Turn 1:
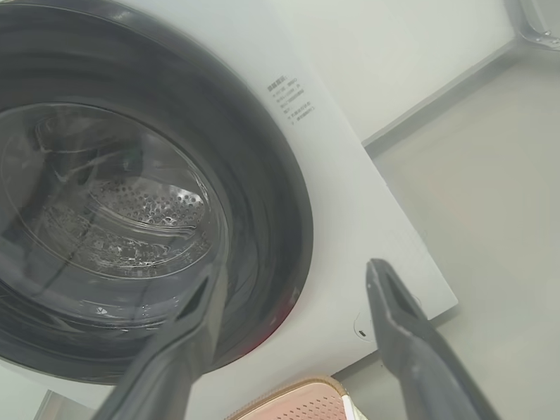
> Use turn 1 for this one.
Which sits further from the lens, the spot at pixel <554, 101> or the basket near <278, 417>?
the spot at pixel <554, 101>
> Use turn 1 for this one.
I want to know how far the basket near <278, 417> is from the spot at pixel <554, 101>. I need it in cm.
77 centimetres
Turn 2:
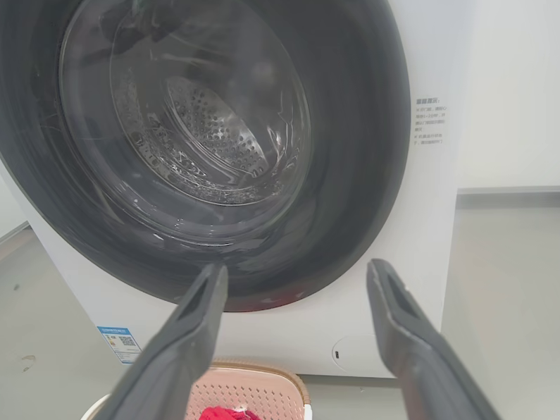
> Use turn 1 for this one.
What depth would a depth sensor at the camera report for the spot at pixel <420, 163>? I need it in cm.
89 centimetres
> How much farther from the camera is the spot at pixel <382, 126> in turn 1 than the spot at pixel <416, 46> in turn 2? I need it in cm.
65 centimetres
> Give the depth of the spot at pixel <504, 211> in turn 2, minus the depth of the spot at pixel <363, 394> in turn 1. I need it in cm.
34 centimetres
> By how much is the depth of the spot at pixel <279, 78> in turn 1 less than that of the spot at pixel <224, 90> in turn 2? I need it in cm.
9 centimetres
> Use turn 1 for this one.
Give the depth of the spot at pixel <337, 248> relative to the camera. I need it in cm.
45 centimetres
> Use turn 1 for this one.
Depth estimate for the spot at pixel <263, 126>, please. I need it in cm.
32 centimetres
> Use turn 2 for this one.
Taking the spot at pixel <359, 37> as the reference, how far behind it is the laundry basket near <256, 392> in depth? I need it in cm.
23 centimetres
